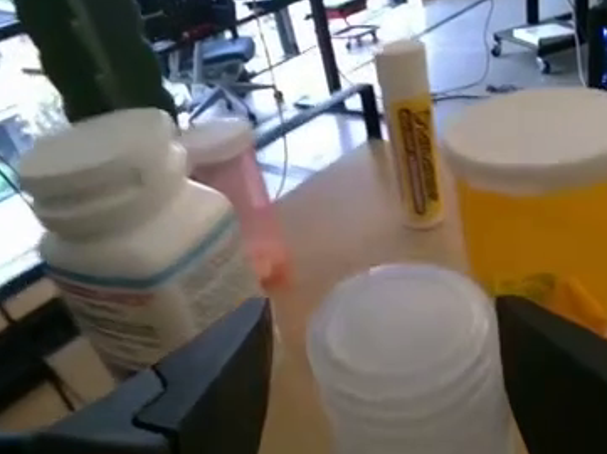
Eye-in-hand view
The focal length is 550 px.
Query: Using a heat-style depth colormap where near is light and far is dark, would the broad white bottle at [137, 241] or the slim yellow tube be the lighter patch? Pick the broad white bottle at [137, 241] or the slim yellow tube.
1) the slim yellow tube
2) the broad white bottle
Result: 2) the broad white bottle
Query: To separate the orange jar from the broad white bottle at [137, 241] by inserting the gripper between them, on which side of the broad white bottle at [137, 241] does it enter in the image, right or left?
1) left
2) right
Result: 2) right
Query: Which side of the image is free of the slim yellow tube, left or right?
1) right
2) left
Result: 2) left
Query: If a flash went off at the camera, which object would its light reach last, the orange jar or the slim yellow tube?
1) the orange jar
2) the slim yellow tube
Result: 2) the slim yellow tube
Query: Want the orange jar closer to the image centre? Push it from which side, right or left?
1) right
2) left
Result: 1) right
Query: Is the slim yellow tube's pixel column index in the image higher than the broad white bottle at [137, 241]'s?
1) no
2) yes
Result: 2) yes
